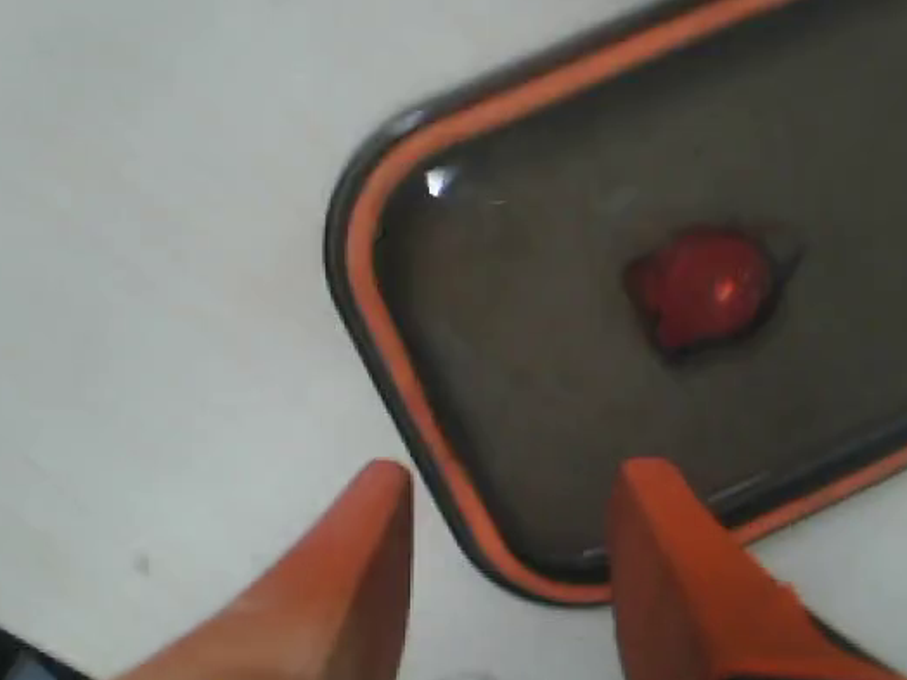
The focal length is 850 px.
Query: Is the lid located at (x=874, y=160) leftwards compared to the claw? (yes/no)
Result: no
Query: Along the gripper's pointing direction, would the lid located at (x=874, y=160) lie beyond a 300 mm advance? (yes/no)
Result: no
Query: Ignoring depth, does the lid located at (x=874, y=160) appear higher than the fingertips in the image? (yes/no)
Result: yes
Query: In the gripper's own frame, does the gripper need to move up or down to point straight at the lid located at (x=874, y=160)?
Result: up
